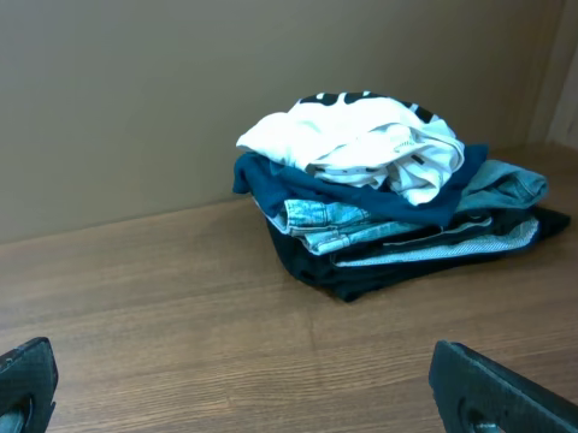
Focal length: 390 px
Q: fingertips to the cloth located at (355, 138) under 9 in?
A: No
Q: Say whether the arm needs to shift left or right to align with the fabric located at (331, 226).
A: Right
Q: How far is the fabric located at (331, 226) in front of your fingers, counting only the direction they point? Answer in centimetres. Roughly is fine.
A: 29 cm
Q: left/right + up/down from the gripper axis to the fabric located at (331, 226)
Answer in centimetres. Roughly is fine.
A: Right 8 cm, down 11 cm
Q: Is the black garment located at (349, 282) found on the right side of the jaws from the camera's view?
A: Yes
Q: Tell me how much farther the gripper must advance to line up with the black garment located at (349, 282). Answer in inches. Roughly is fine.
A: 10 in
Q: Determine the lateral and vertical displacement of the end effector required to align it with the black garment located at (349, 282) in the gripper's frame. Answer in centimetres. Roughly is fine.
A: Right 10 cm, down 15 cm
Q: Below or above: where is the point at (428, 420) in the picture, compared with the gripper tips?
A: Below
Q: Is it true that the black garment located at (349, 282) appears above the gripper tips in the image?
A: Yes
